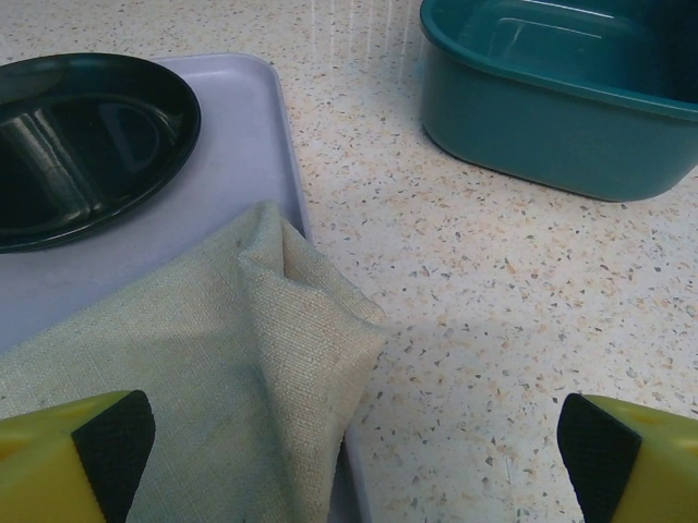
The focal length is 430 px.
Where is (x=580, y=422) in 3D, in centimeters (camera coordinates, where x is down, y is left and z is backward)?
(3.3, -4.7, -8.5)

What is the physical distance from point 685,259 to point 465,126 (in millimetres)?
124

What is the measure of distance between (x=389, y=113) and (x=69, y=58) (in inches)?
7.52

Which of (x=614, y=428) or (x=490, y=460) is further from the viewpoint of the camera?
(x=490, y=460)

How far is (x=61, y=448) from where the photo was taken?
2.58 inches

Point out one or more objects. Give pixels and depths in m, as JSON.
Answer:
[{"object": "pale lavender-grey tray", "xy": [233, 131], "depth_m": 0.244}, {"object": "folded woven cloth", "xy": [218, 360], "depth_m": 0.140}, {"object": "glossy black round plate", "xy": [75, 143], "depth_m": 0.223}]

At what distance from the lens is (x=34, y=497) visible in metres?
0.060

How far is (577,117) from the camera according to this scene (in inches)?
7.32

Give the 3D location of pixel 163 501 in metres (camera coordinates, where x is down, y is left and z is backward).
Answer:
(0.067, 0.051, -0.116)

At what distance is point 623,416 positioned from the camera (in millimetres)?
77

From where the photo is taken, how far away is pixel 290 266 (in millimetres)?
148

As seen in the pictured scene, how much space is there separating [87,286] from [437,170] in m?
0.180

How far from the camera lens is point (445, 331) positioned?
176 mm

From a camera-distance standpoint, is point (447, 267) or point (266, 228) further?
point (447, 267)

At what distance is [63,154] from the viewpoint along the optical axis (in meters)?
0.218

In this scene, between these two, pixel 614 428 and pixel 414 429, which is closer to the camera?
pixel 614 428

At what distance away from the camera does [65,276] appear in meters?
0.183

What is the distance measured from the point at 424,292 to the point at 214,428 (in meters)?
0.102
